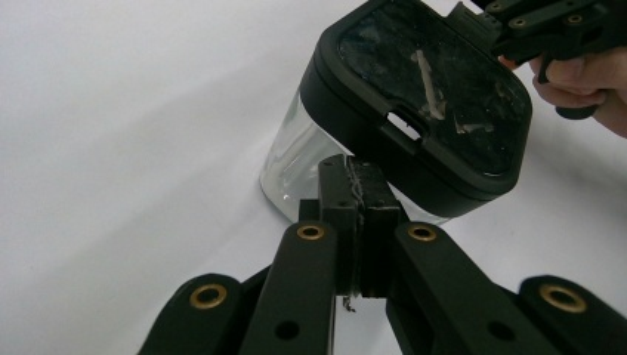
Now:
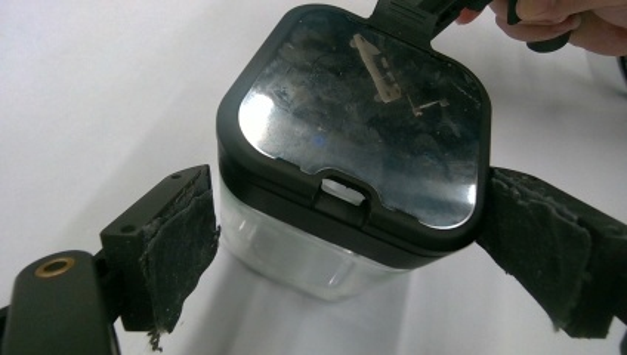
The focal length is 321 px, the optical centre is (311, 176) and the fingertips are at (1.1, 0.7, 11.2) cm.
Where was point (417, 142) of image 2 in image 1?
[470, 110]
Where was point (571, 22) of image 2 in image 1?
[597, 97]
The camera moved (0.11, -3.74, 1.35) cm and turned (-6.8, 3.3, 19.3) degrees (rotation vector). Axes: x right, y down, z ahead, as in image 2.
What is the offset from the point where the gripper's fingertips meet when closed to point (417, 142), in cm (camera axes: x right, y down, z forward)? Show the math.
Match in image 1: (470, 110)
Lens distortion: small
With the camera's turn undone = (470, 110) rotated by (6.8, -3.3, -19.3) degrees = (417, 25)
Parallax in y = 25 - 142 = -117 px
Pixels from centre = 25 - 176 = -151 px
Depth = (focal length * move down - pixels from centre * move ahead) / parallax = (321 * (-3.74) - (-151) * 1.35) / (-117) = (-1200.54 - (-203.85)) / (-117) = -996.69 / (-117) = 8.5 cm
Right of the camera = (x - centre x) * depth / focal length = (417 - 311) * 8.5 / 321 = 2.8 cm
Down from the camera = (y - centre y) * depth / focal length = (142 - 176) * 8.5 / 321 = -0.9 cm
From the fingertips = (right, down, depth) - fingertips = (2.8, -0.9, 8.5) - (1.1, 0.7, 11.2) = (1.7, -1.6, -2.7) cm
Would closing now pinch that exact spot? no
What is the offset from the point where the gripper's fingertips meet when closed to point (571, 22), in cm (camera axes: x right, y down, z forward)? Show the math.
Match in image 1: (597, 97)
Lens distortion: small
With the camera's turn undone = (597, 97) rotated by (6.8, -3.3, -19.3) degrees = (532, -29)
Parallax in y = -29 - 22 = -51 px
Pixels from centre = -29 - 176 = -205 px
Depth = (focal length * move down - pixels from centre * move ahead) / parallax = (321 * (-3.74) - (-205) * 1.35) / (-51) = (-1200.54 - (-276.75)) / (-51) = -923.79 / (-51) = 18.1 cm
Right of the camera: about 14.8 cm
Down from the camera: about -8.8 cm
From the fingertips = (right, down, depth) - fingertips = (14.8, -8.8, 18.1) - (1.1, 0.7, 11.2) = (13.7, -9.5, 6.9) cm
Would closing now pinch that exact spot? no
